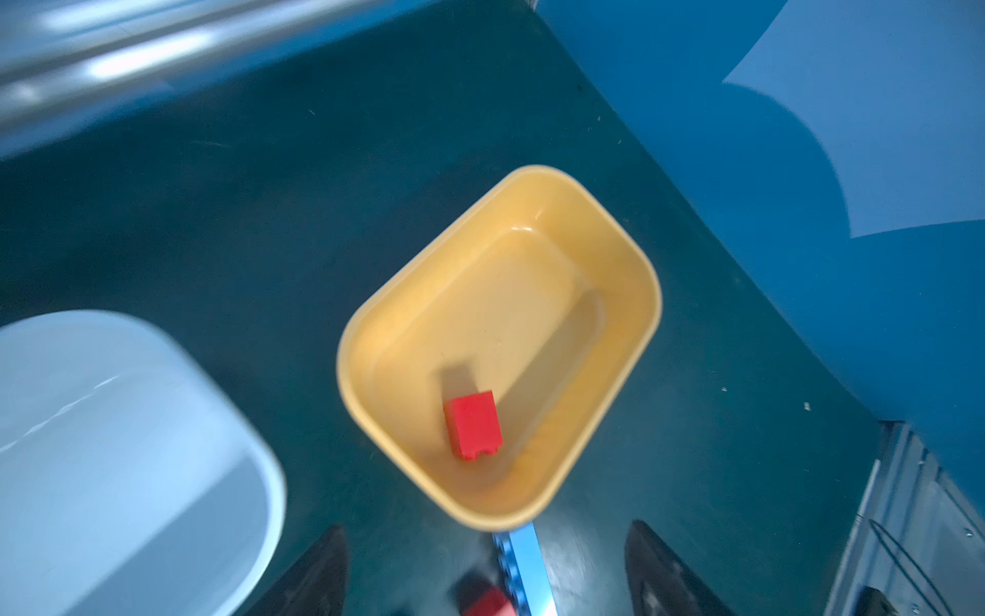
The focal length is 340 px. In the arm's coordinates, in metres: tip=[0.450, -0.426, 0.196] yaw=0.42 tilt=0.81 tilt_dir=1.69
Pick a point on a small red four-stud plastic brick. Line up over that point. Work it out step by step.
Small red four-stud plastic brick: pixel (470, 416)
Spot straight below the gripper: (431, 480)
Offset right in the picture ≈ 0.031 m
Offset up in the picture ≈ 0.035 m
Picture right, in the arm's axes = (cos(yaw), sin(yaw)) = (cos(0.42), sin(0.42)) = (0.913, 0.408)
Picture up, in the arm's axes = (-sin(yaw), cos(yaw)) = (-0.408, 0.913)
Move = offset right · picture right + offset up · picture up = 0.031 · (0.913, 0.408) + 0.035 · (-0.408, 0.913) = (0.014, 0.045) m
Target = tip + move = (0.450, -0.426) + (0.014, 0.045) = (0.464, -0.381) m
Distance to move = √(0.014² + 0.045²) = 0.047 m
Lined up before the move (within 0.02 m)? 0.047 ≥ 0.02, so no
